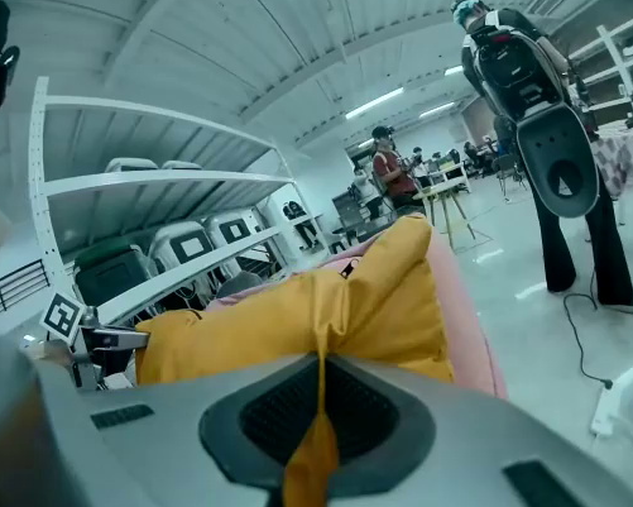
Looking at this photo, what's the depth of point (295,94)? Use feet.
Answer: approx. 8.1 ft
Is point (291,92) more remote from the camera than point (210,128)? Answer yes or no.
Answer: yes
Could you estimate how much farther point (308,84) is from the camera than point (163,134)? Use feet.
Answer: approx. 4.8 ft
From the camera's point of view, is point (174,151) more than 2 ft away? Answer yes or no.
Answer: yes
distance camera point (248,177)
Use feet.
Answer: approx. 4.1 ft
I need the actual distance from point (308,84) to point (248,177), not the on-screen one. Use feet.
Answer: approx. 7.7 ft
